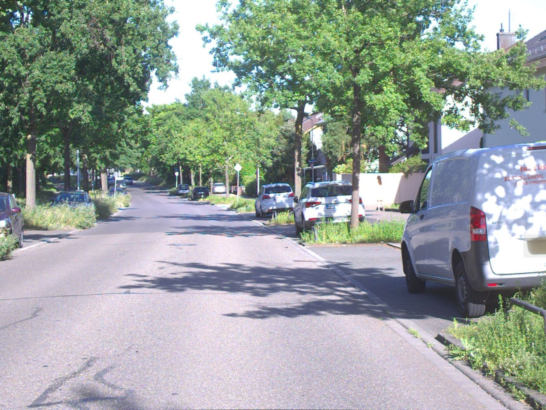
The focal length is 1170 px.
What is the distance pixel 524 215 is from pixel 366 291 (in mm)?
4845

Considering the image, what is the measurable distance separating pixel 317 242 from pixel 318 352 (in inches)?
746

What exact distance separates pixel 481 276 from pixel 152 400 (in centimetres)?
545

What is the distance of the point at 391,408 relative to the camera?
8103mm

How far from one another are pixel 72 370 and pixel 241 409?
2150mm

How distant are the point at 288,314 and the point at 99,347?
3.59m

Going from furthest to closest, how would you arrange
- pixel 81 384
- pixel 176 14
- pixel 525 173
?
pixel 176 14
pixel 525 173
pixel 81 384

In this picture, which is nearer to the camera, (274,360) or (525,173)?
(274,360)

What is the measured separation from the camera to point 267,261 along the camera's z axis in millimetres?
23383

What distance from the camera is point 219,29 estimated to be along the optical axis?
44548mm

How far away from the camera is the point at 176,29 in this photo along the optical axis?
155ft

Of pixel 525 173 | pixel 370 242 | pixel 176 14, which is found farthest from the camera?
pixel 176 14

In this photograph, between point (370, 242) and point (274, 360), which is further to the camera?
point (370, 242)

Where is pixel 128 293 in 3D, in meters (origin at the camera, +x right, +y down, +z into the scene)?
(-2.03, 1.23, 16.47)

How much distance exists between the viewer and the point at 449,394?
869 cm

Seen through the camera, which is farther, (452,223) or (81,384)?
(452,223)

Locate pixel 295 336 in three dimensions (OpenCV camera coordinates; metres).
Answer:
(0.23, 1.32, 11.89)

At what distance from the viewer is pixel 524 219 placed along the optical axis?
1244cm

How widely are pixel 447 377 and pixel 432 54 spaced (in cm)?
2009

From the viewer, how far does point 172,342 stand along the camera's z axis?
447 inches

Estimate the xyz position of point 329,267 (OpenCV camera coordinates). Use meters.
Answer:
(1.04, 1.14, 21.43)

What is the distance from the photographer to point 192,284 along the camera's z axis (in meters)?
18.0

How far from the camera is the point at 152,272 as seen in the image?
66.1 ft
